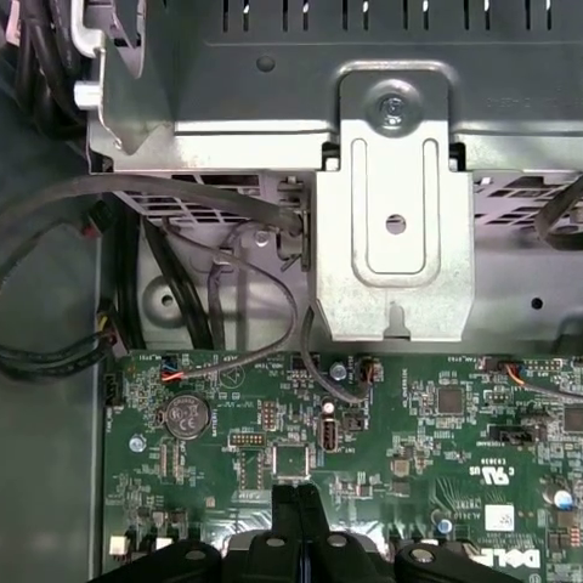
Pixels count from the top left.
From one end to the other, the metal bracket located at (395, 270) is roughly 8.2 cm.
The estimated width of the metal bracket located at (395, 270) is 4.8 cm.
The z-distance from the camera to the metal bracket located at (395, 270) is 14.6 cm.
